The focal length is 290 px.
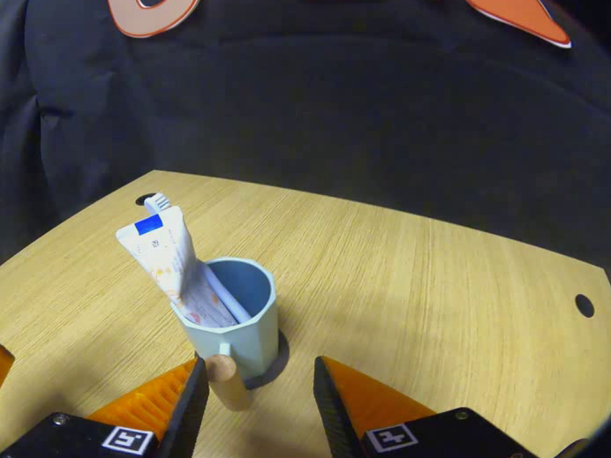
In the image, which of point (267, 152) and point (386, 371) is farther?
point (267, 152)

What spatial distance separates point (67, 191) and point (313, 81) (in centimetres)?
71.6

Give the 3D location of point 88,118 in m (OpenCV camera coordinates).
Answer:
(-0.503, -0.320, 0.484)

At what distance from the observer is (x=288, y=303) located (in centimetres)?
30.9

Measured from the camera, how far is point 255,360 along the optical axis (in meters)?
0.197

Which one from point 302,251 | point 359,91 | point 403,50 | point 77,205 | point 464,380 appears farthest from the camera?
point 77,205

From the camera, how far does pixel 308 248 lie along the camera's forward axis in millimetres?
395

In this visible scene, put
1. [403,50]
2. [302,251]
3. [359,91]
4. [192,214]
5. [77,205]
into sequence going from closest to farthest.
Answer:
[403,50]
[359,91]
[302,251]
[192,214]
[77,205]

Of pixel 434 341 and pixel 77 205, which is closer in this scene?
pixel 434 341

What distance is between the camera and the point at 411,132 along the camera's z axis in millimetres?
336

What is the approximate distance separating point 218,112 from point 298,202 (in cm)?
22.6

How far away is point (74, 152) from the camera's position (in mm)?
528

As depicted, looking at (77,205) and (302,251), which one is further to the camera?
(77,205)

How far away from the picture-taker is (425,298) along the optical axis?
30.9cm

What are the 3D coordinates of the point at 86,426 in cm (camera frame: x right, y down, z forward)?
(-6.7, 7.4, 4.8)

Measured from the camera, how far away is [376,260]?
1.208 ft

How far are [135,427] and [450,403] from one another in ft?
0.852

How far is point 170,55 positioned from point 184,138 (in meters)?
0.199

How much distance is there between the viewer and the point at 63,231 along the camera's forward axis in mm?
436

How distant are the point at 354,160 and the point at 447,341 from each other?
30.3 cm

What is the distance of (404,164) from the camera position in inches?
14.87

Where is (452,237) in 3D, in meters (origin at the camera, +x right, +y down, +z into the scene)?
(0.234, 0.012, 0.403)

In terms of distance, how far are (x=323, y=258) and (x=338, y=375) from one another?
0.260 metres
